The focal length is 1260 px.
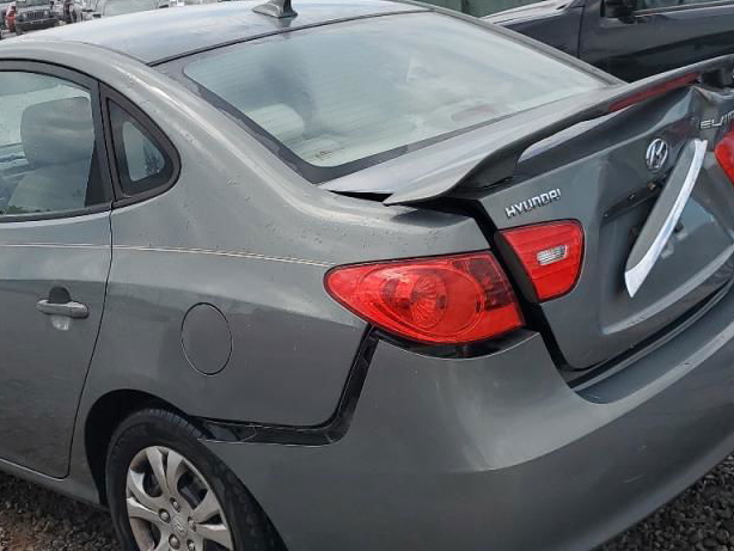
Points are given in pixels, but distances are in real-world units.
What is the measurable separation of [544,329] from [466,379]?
23cm

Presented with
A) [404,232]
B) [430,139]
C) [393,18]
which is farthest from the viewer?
[393,18]

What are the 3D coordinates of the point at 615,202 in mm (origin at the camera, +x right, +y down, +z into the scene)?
(588, -172, 3023)

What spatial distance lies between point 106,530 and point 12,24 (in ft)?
117

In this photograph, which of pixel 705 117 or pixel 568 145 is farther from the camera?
pixel 705 117

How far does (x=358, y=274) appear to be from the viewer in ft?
9.28

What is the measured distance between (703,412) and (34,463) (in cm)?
199

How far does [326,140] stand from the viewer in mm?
3298

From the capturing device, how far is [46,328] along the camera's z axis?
354cm

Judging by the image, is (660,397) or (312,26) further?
(312,26)

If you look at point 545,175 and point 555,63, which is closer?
point 545,175

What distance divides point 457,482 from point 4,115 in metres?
1.99

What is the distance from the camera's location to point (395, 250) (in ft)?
9.18

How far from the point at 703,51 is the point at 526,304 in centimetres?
422

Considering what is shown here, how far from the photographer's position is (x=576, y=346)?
2.90 m

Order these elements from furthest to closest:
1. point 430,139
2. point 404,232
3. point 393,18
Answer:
point 393,18, point 430,139, point 404,232

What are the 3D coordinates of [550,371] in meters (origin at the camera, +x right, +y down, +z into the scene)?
(0.41, 0.22, 2.86)

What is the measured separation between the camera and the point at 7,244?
3710 mm

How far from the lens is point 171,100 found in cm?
336

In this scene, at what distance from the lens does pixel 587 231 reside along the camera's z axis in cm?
293

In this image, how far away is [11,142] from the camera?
386 centimetres

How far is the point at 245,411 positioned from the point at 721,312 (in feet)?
4.23

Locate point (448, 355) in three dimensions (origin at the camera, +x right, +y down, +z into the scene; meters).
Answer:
(0.18, 0.18, 2.76)
